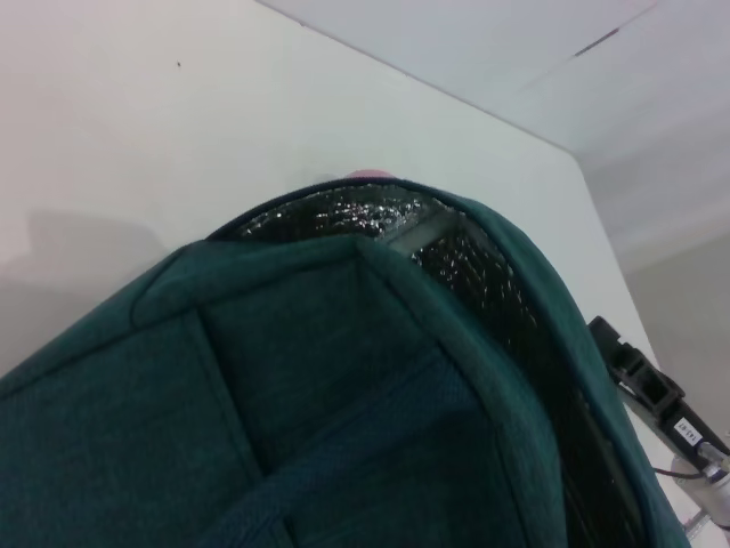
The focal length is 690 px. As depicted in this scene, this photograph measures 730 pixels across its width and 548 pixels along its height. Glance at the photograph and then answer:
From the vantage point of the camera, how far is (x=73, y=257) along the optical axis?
31.1 cm

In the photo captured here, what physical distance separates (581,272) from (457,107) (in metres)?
0.243

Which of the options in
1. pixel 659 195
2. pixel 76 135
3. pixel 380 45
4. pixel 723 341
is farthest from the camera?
pixel 723 341

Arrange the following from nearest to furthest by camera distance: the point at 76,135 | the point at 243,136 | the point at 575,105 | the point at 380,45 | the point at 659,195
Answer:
1. the point at 76,135
2. the point at 243,136
3. the point at 380,45
4. the point at 575,105
5. the point at 659,195

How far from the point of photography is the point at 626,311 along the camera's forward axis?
850 mm

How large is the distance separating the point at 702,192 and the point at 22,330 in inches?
46.44

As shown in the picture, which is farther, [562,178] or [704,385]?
[704,385]

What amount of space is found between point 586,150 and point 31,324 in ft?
2.490

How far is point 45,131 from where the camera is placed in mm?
324

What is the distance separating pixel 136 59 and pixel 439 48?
29.0 centimetres

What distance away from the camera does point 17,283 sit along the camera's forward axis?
0.287 metres

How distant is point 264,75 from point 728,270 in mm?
1473

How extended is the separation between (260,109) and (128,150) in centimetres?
11.8

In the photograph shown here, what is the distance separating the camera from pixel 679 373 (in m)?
1.686

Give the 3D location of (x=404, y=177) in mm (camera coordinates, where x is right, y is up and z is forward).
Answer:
(37, 81, 560)

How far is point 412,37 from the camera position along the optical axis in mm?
567

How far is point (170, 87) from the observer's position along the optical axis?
0.397 meters

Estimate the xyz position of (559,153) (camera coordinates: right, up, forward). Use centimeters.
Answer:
(24.7, 15.2, 85.6)

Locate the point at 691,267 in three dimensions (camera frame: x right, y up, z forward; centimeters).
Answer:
(78.8, 2.3, 165.5)

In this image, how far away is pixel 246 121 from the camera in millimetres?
437

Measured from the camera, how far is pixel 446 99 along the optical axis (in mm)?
664

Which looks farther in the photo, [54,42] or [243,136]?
[243,136]

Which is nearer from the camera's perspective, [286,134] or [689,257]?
[286,134]
